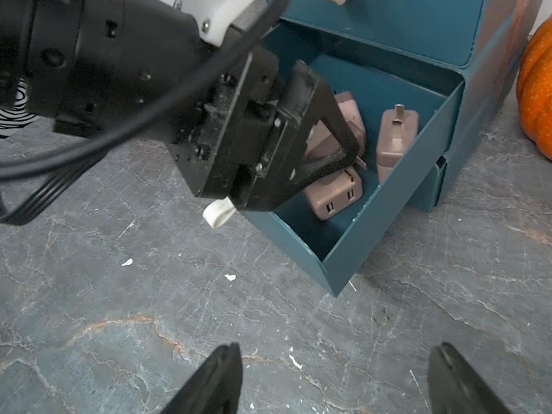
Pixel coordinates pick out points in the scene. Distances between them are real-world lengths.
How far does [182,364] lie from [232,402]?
0.709 feet

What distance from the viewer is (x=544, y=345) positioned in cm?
21.1

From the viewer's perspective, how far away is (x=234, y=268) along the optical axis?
1.068 feet

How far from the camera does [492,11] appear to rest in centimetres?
15.6

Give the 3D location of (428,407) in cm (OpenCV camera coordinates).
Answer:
(11.0, 13.3, 21.8)

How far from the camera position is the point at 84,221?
1.372 ft

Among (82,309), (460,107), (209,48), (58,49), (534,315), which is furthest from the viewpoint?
(82,309)

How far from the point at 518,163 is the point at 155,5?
0.351 m

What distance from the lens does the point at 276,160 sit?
0.146 metres

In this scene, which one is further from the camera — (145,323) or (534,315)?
(145,323)

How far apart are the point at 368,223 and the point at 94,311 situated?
28.7 centimetres

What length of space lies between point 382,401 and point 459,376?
18.5 centimetres

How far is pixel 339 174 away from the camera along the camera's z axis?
223mm

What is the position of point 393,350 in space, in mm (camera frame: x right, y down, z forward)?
(94, 105, 244)

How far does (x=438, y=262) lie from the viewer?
0.268m

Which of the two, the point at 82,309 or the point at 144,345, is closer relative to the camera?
the point at 144,345

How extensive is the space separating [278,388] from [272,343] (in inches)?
1.25

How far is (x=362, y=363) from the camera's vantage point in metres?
0.247

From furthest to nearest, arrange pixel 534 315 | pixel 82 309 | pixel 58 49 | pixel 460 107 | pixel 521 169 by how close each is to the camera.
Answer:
pixel 82 309, pixel 521 169, pixel 534 315, pixel 460 107, pixel 58 49

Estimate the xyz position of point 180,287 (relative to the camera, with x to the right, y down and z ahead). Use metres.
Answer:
(-0.087, 0.070, 0.332)

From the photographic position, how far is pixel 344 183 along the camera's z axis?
0.220 metres

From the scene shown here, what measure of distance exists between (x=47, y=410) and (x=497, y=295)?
0.377 m

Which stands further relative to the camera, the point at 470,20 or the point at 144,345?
the point at 144,345
